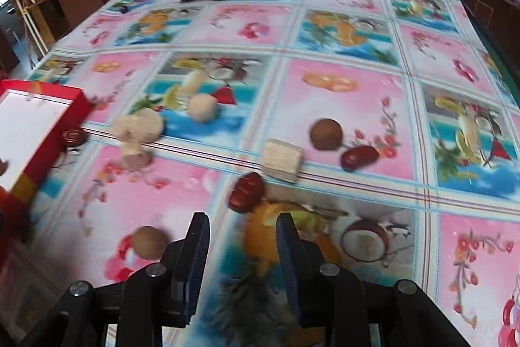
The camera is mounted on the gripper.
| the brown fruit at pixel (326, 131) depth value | 18cm. |
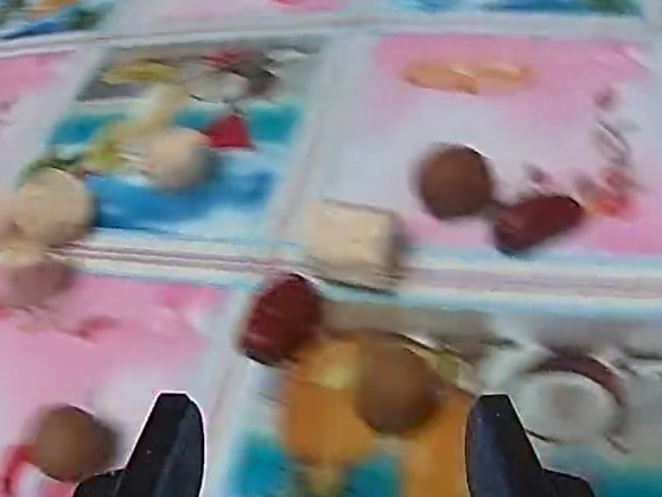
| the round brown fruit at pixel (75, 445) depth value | 18cm. |
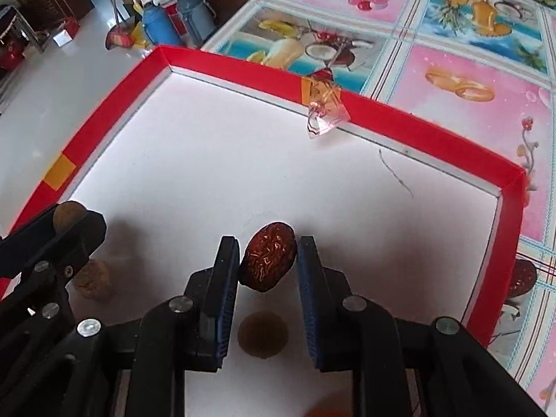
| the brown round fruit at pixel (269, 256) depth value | 12cm. |
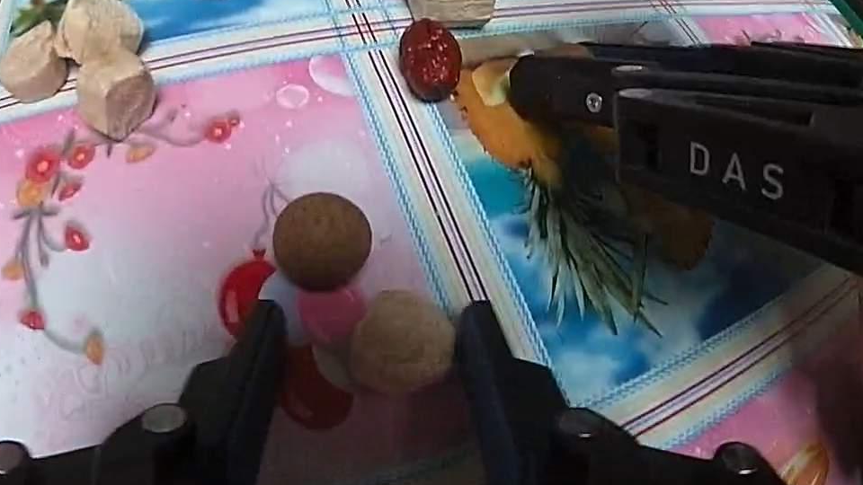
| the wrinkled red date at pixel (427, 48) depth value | 16cm. |
